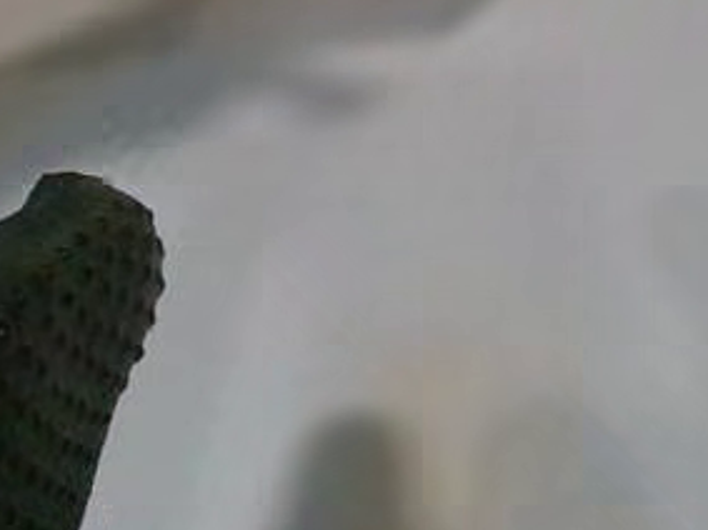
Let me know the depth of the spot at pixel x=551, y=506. 132 mm
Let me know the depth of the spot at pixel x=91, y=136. 227 mm
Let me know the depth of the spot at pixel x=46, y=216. 88 mm
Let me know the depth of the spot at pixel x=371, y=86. 223 mm
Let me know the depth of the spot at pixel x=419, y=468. 141 mm
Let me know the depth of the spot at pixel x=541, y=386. 147 mm
